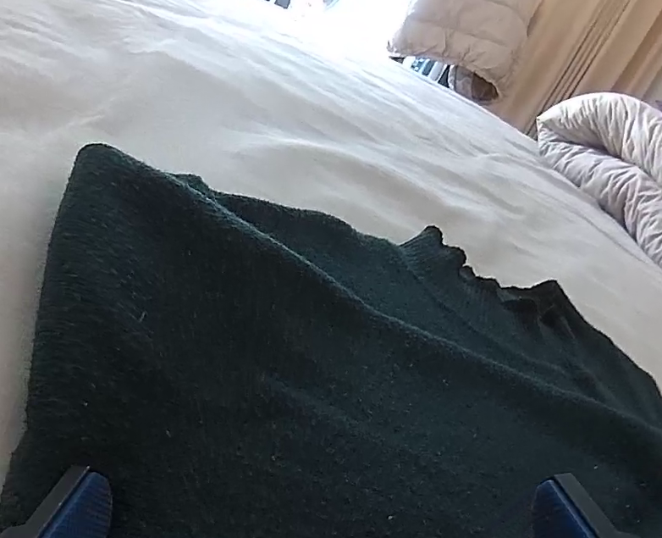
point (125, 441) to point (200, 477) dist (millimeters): 19
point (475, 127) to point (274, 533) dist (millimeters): 999
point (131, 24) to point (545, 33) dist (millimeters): 2065
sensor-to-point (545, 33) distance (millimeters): 1990
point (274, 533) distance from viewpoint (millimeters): 106
